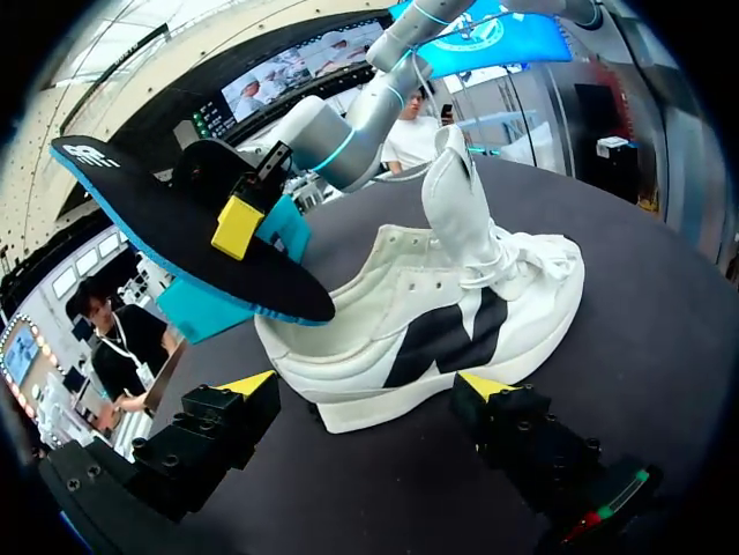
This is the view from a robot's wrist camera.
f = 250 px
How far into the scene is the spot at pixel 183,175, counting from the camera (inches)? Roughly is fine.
6 inches
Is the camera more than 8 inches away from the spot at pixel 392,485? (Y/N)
N
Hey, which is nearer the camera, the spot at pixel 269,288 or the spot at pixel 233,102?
The spot at pixel 269,288
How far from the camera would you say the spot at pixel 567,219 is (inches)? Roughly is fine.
11 inches
